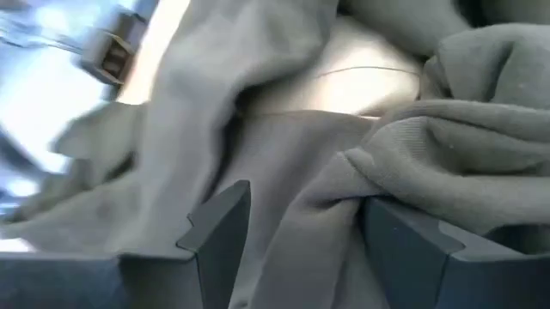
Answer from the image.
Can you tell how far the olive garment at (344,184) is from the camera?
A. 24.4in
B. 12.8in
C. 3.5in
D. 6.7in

C.

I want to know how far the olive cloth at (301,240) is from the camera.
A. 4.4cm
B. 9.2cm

B.

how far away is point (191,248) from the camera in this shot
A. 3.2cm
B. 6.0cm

B.

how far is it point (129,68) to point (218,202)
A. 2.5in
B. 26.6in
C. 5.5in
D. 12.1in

D.

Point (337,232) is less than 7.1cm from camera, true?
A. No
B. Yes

A.

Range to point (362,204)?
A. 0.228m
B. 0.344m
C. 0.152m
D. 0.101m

D.

